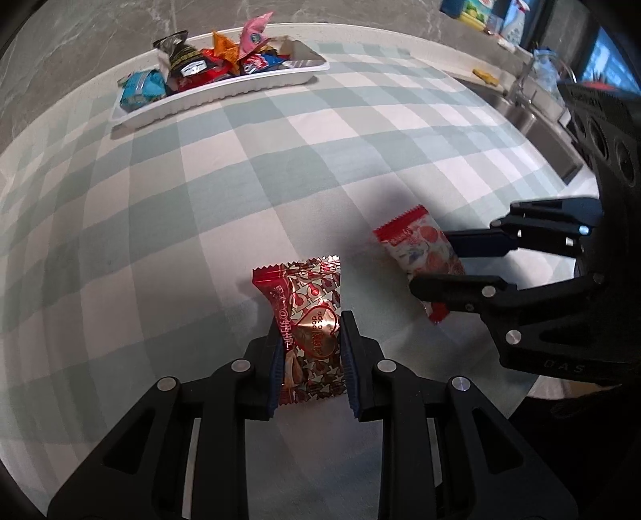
1. In terms of distance to the camera, which is greater: the long white tray at pixel (224, 94) or the red-and-gold heart-print candy packet at pixel (305, 287)?
A: the long white tray B: the red-and-gold heart-print candy packet
A
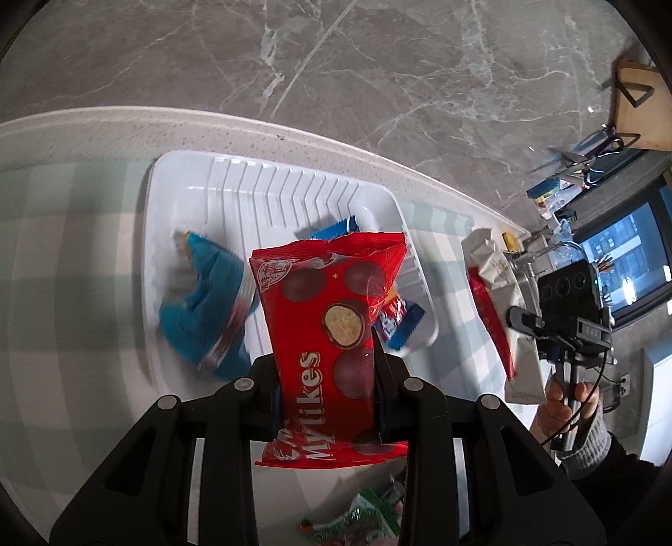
2. In terms of distance to the camera, which is greater: the grey marble wall at pixel (378, 63) or point (358, 246)?
A: point (358, 246) B: the grey marble wall at pixel (378, 63)
B
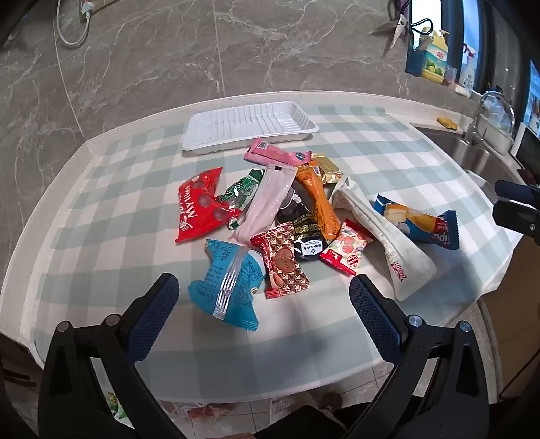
3. In terms of distance to the camera, which is greater: the white label at pixel (311, 248) or the white ribbed plastic tray at pixel (249, 124)?
A: the white ribbed plastic tray B: the white label
A
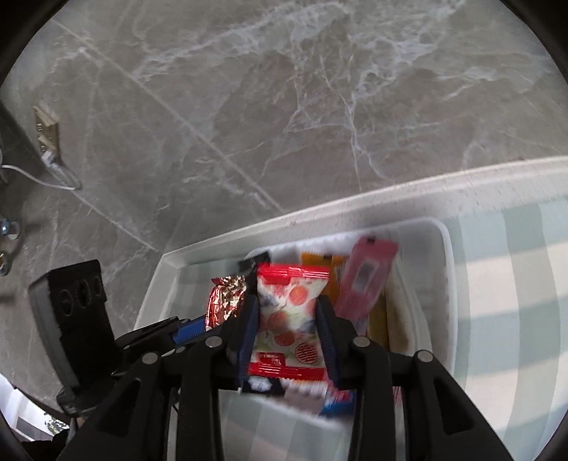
4. In terms of distance to the camera, which is greater: point (251, 309) or the tray at pixel (449, 284)?
A: point (251, 309) B: the tray at pixel (449, 284)
B
